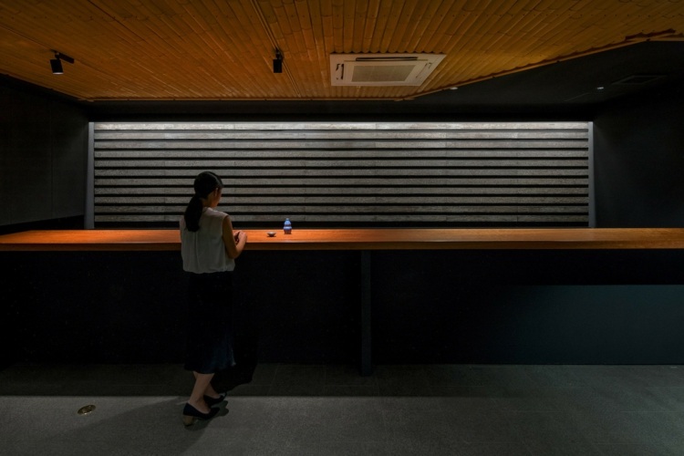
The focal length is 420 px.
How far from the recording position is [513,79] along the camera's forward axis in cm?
447

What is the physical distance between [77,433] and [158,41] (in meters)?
2.77

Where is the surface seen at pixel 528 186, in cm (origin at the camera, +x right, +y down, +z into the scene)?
(296, -66, 670)

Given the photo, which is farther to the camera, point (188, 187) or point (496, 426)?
point (188, 187)

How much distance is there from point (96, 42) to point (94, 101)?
2.68 m

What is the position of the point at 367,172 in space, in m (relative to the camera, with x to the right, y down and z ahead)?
(0.40, -0.87, 6.69)

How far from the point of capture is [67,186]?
581 cm

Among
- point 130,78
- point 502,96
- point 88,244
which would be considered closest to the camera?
point 88,244

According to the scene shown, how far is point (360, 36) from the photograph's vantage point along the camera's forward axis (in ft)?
10.2

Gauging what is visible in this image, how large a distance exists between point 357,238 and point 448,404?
4.40 feet

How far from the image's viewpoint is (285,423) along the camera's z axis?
105 inches

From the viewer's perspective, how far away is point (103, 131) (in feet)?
21.6

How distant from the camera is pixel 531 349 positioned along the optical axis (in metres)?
3.52

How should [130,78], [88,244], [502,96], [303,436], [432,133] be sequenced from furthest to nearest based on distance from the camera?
[432,133]
[502,96]
[130,78]
[88,244]
[303,436]

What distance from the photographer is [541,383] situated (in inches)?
126

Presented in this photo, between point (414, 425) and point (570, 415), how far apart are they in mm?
1046

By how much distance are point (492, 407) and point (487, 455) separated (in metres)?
0.57

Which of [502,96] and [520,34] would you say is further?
[502,96]

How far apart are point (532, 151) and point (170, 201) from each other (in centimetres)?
576

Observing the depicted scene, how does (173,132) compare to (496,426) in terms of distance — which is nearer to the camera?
(496,426)

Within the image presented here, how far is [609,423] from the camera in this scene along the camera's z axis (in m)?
2.66

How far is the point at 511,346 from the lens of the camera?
11.5ft

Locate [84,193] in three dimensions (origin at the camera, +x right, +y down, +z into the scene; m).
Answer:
(-3.90, -0.52, 6.39)
